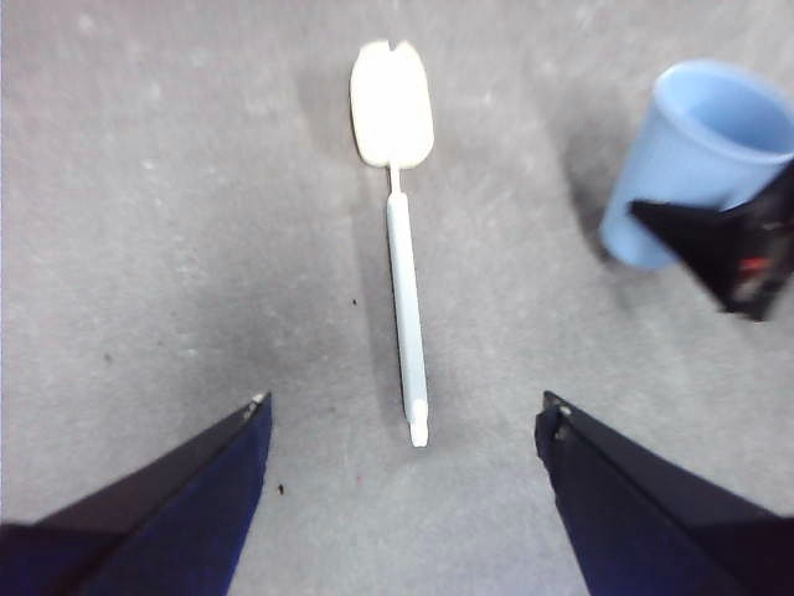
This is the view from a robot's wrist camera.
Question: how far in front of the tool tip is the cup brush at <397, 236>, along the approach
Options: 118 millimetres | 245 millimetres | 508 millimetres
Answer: 245 millimetres

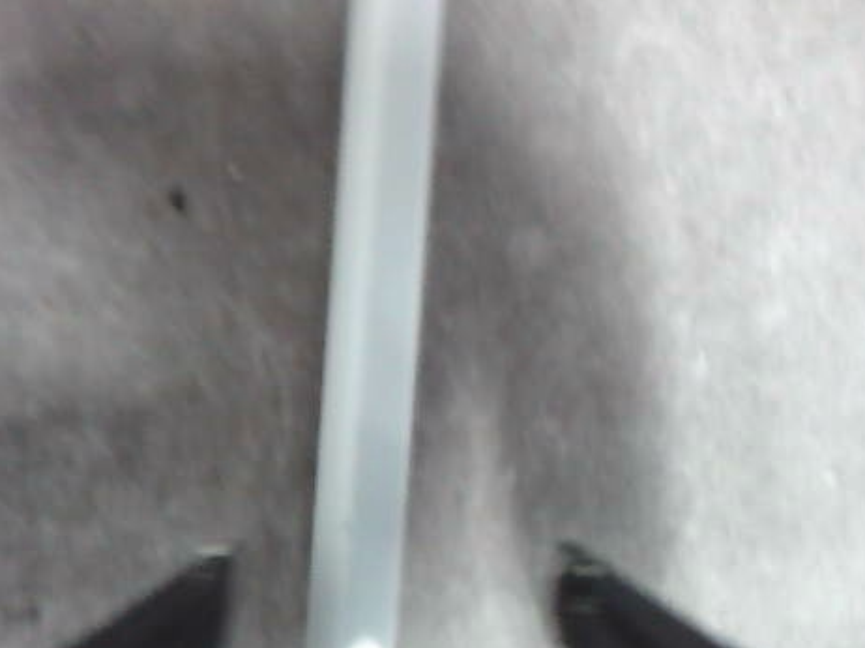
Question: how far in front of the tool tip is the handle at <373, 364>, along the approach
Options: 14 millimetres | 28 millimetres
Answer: 28 millimetres

